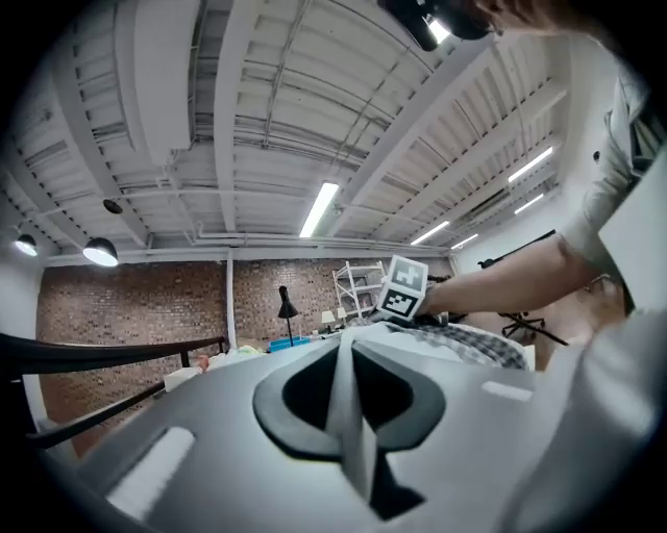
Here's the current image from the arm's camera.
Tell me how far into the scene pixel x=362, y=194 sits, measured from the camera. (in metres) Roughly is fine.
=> 2.27 metres
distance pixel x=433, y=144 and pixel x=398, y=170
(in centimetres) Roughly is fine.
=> 69 centimetres
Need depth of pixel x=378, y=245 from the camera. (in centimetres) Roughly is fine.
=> 413 centimetres
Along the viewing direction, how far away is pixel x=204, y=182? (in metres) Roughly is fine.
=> 1.65 metres
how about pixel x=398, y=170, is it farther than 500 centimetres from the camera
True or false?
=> false
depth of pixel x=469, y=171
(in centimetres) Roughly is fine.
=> 208 centimetres
